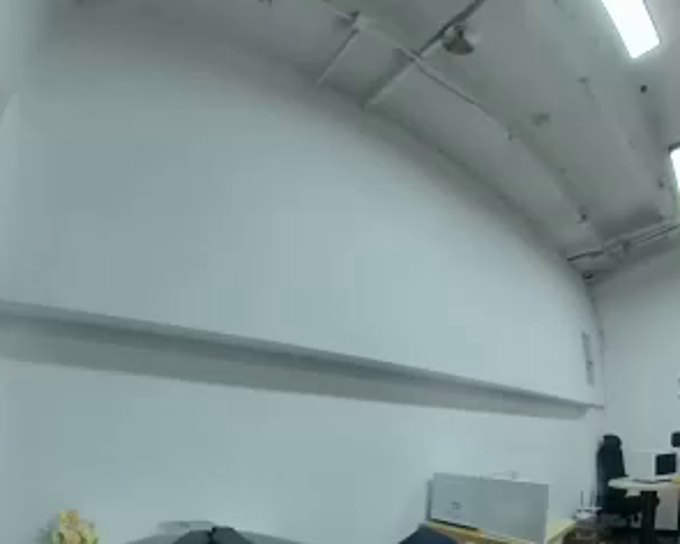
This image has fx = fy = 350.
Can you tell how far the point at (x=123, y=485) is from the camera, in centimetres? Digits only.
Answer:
79.8
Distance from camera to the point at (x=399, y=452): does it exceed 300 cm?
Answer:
No.
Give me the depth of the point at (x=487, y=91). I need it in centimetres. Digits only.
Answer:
234.1
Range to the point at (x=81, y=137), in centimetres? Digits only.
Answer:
102.4
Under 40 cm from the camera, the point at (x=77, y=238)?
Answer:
No.
